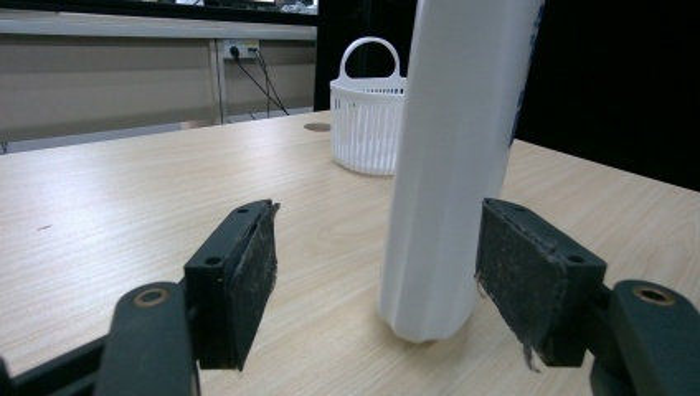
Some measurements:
Q: Report the depth value at the spot at column 560, row 195. Answer in centimetres. Roughly is fine. Leave out the unit.
A: 39
Q: What depth would a depth sensor at the camera report for the spot at column 93, row 245, in centimetres? Roughly is fine. Leave out the unit.
A: 25
Q: distance camera the spot at column 131, row 103
Answer in centimetres. Roughly is fine. Leave out the unit.
A: 128
